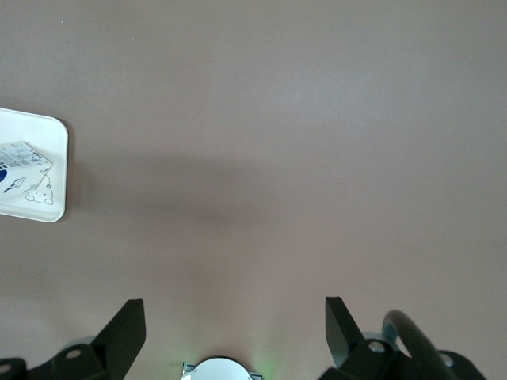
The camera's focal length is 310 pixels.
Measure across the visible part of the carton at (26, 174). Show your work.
Real size ≈ 10.3 cm
Opposite edges: (26, 143), (26, 192)
Size in the image = 192 - 143 = 49 px
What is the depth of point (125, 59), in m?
0.573
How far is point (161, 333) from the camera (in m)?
0.691
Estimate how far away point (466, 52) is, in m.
0.544
